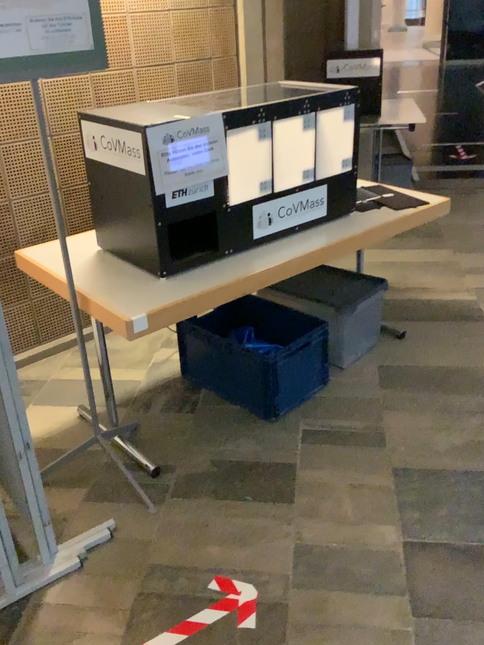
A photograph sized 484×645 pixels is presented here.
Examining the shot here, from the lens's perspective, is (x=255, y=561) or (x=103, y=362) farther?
(x=103, y=362)

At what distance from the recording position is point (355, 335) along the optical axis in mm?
2988

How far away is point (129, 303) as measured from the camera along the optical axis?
6.47ft

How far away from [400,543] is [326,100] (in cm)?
160

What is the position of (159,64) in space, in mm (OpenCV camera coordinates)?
(-422, -1320, 3169)

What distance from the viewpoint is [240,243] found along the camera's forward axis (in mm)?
2328

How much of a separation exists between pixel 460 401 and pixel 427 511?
0.69 meters

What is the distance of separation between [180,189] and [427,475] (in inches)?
52.2

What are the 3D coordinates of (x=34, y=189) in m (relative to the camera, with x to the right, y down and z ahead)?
(-0.97, -0.62, 2.91)

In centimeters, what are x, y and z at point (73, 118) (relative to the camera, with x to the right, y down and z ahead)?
(-79, -95, 290)

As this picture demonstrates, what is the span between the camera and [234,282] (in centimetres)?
214

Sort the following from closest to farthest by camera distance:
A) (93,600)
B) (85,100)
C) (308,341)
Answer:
(93,600) → (308,341) → (85,100)

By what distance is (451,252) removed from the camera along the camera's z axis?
4.20m

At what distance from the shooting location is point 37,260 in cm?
241

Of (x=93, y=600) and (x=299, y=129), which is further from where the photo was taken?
(x=299, y=129)

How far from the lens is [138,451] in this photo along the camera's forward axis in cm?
248

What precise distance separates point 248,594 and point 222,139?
4.73 ft

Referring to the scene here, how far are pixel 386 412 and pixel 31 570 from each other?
4.80 feet

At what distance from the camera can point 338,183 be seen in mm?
2579

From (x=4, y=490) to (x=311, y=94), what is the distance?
1779 millimetres

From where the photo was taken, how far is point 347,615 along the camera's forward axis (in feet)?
5.91

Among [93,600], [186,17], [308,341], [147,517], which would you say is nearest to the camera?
[93,600]

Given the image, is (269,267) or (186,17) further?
(186,17)
